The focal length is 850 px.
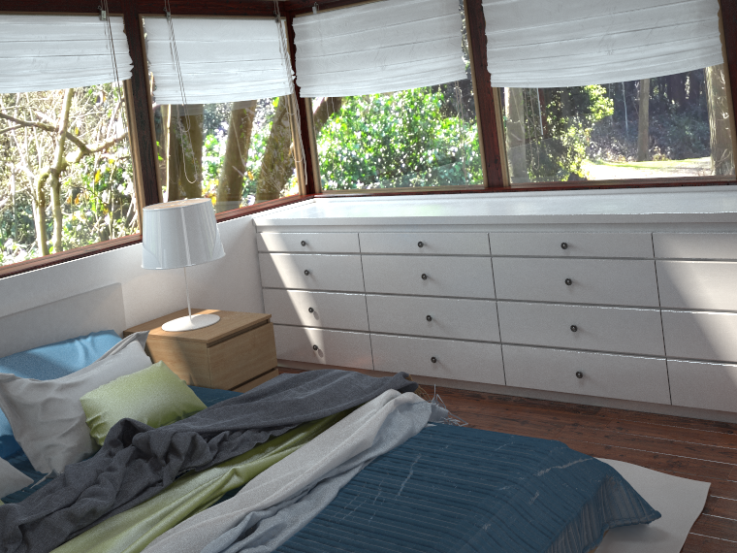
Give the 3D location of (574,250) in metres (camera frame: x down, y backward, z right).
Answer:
(-0.12, -3.89, 0.93)

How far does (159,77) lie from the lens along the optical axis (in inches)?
177

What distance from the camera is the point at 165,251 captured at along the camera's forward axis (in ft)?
13.1

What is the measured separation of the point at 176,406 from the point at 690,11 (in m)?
2.93

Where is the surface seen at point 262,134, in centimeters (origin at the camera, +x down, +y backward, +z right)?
(-88, -524, -67)

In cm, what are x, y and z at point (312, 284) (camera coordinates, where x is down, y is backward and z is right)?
(4, -484, -31)

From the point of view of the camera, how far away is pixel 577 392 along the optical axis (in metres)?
4.06

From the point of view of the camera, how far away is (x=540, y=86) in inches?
175

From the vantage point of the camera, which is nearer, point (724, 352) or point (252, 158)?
point (724, 352)

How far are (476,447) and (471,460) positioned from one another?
9cm

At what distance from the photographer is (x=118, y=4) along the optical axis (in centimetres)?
429

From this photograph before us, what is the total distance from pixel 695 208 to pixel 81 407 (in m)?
2.61

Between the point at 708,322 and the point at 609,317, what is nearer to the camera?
the point at 708,322

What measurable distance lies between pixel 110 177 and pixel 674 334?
110 inches

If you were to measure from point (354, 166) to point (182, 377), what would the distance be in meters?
1.91

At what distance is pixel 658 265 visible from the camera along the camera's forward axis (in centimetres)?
368

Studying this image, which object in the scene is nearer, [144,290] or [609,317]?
[609,317]

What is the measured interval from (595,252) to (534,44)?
125cm

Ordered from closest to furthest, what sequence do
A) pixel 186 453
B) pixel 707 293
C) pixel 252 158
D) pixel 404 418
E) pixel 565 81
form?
1. pixel 186 453
2. pixel 404 418
3. pixel 707 293
4. pixel 565 81
5. pixel 252 158

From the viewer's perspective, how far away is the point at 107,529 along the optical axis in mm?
2597

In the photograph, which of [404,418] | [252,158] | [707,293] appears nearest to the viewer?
[404,418]

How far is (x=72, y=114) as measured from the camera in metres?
4.13

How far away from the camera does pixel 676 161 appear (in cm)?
422
